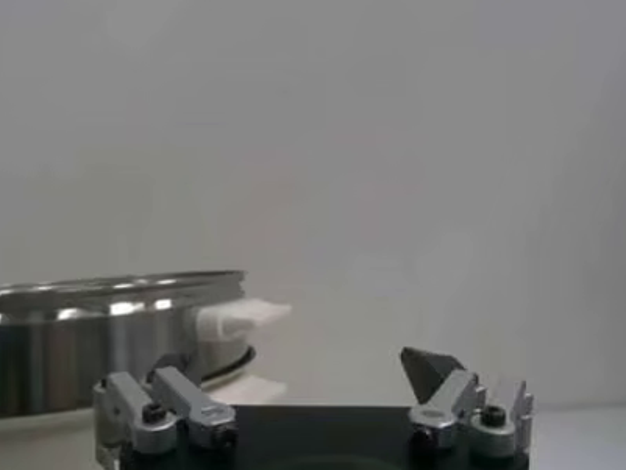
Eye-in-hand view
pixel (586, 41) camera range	0.684 meters
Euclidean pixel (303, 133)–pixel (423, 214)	0.199 meters
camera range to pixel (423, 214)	0.704 meters
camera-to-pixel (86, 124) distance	0.779 meters
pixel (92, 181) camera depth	0.775 meters
